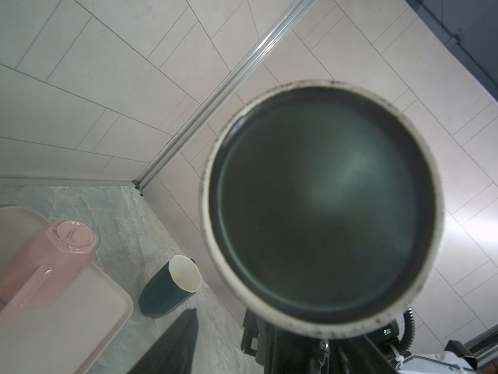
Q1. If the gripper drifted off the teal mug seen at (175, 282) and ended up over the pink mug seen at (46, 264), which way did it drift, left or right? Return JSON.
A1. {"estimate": "left"}

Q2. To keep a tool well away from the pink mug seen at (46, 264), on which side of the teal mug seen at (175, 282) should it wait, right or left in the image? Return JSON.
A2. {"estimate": "right"}

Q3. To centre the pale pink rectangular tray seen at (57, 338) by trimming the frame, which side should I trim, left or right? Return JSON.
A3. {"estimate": "right"}

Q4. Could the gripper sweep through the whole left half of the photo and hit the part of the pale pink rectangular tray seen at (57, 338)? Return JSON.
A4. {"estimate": "yes"}

